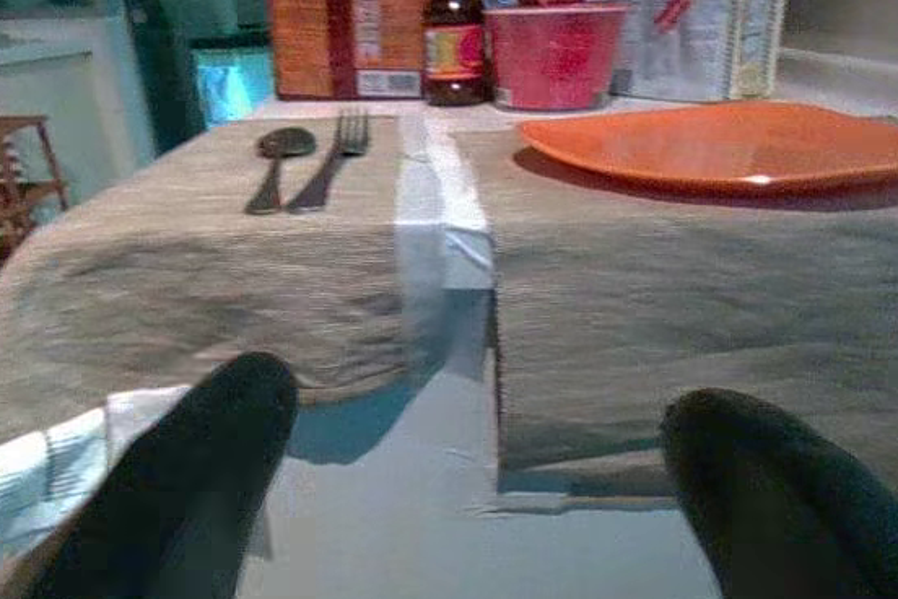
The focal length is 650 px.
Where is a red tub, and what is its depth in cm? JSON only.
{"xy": [552, 51], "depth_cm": 56.4}
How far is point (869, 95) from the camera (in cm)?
54.4
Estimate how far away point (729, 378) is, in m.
0.35
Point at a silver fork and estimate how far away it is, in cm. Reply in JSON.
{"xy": [352, 124], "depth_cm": 48.2}
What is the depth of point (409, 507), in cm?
42.2
